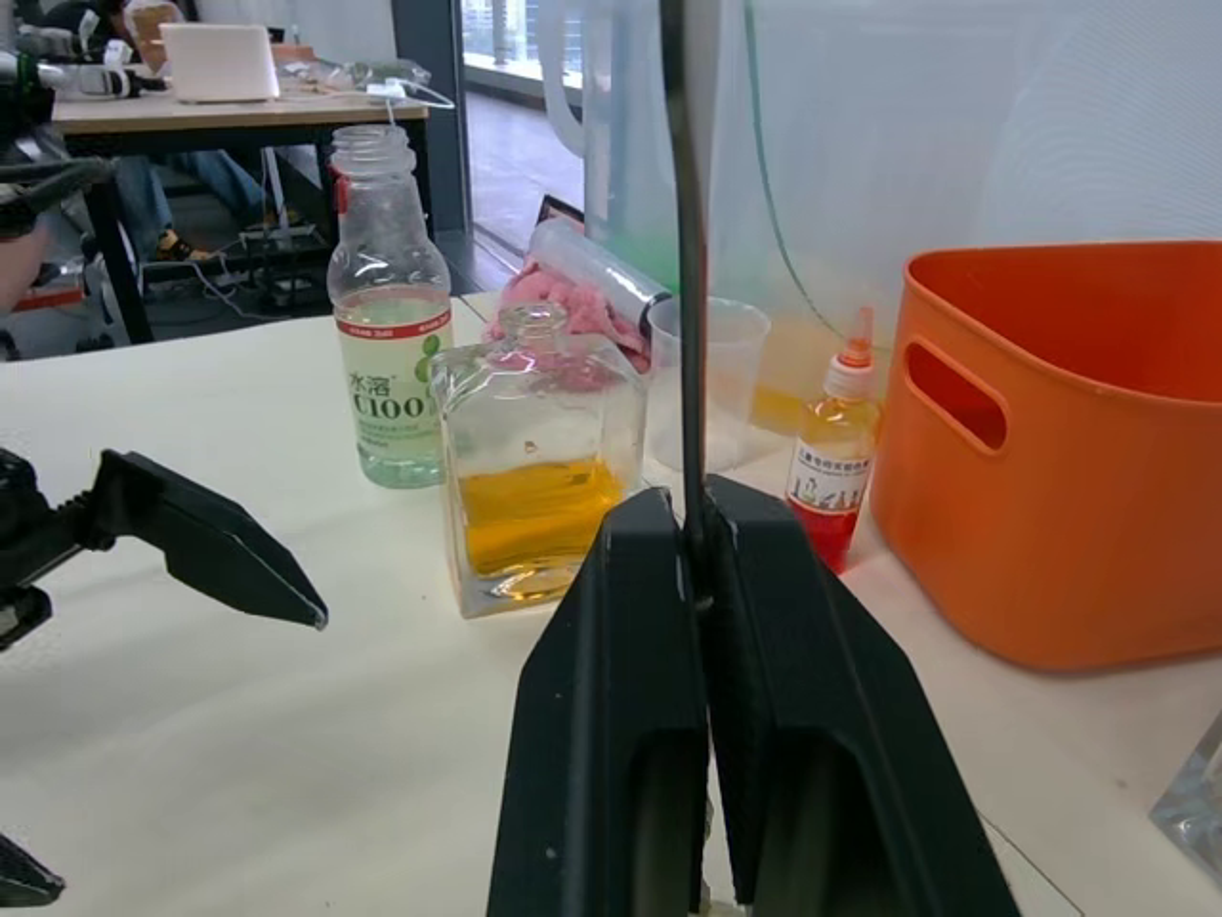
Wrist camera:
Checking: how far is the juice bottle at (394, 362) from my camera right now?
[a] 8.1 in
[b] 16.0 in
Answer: [b] 16.0 in
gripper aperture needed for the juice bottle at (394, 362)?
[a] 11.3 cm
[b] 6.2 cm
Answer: [b] 6.2 cm
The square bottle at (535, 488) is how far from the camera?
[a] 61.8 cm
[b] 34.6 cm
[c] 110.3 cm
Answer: [b] 34.6 cm
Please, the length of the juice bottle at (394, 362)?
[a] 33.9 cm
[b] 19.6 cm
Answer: [b] 19.6 cm
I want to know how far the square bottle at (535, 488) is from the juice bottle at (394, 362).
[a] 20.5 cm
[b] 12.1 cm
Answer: [b] 12.1 cm
